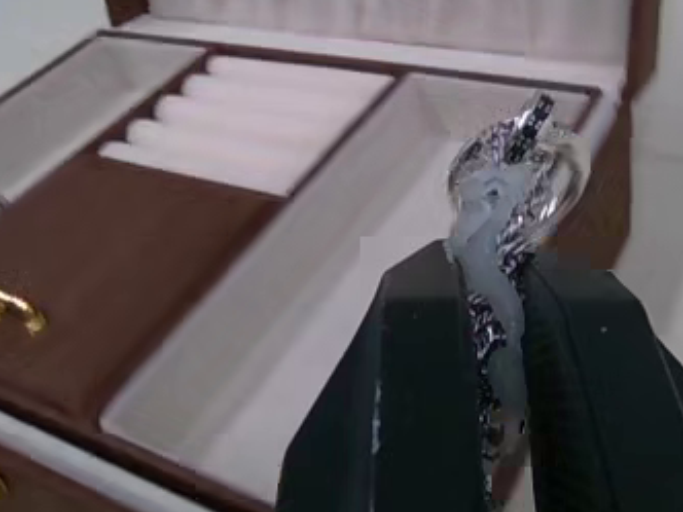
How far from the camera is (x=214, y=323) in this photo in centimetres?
19.8

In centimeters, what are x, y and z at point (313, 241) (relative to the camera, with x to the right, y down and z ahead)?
(-0.7, -0.4, 22.5)

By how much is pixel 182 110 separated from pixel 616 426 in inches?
9.24

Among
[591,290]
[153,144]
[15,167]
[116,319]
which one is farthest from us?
[15,167]

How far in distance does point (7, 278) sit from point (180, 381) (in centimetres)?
6.4

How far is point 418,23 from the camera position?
29.1cm

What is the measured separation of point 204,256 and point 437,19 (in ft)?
0.441

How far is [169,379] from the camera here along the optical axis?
187 millimetres

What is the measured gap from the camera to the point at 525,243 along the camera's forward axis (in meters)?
0.091

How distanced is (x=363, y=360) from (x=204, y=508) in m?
0.097

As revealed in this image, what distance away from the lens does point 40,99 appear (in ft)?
1.023

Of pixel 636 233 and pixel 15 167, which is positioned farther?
pixel 15 167

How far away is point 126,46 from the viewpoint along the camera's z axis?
33.1 cm

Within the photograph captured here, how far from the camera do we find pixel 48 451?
0.578ft

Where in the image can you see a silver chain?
[511, 186]

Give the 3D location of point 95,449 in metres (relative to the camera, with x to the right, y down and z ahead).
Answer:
(-0.050, 0.040, 0.174)

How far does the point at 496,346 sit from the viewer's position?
8.4 cm

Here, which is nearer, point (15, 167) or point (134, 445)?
point (134, 445)
